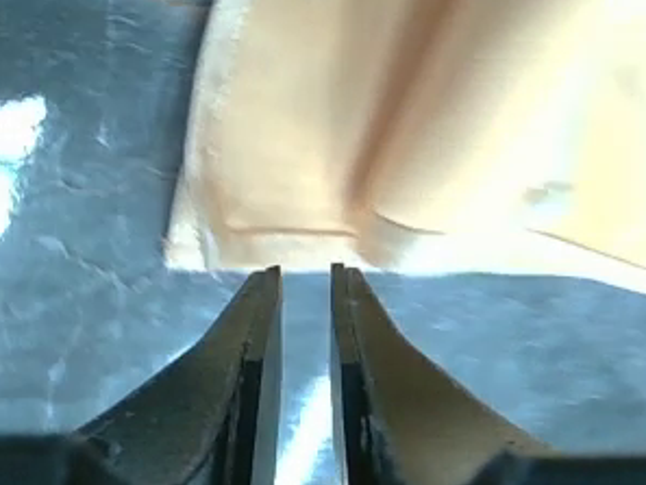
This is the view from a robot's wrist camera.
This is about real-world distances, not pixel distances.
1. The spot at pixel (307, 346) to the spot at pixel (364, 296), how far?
0.108 m.
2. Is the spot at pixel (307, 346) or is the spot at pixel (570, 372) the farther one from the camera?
The spot at pixel (570, 372).
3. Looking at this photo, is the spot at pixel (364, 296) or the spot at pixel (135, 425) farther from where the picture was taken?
The spot at pixel (364, 296).
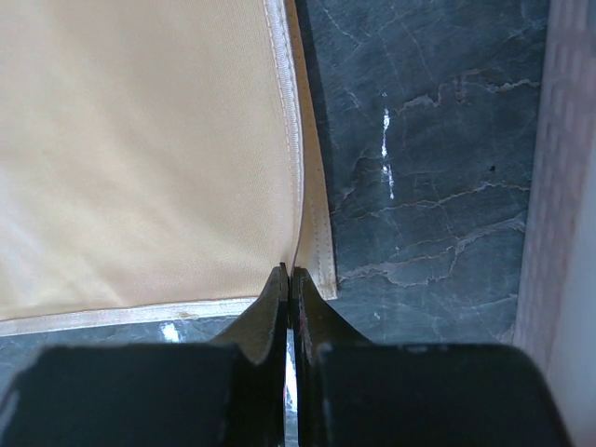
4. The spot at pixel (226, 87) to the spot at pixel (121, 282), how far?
0.115 m.
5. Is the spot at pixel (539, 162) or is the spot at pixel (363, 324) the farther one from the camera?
The spot at pixel (363, 324).
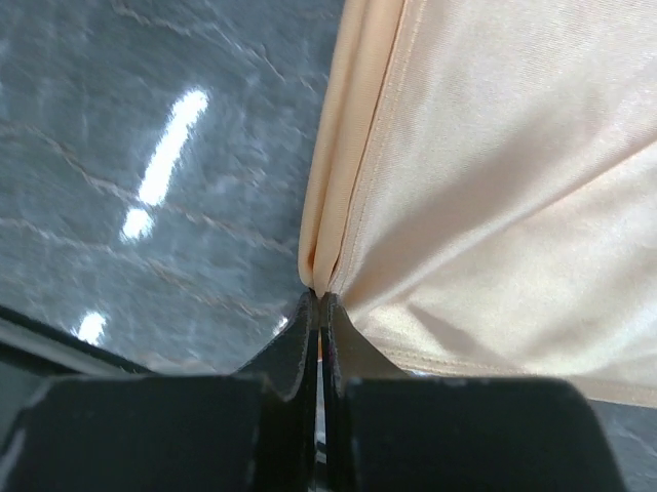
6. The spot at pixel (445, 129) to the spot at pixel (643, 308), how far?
0.115 m.
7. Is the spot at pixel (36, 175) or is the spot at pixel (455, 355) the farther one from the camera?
The spot at pixel (455, 355).
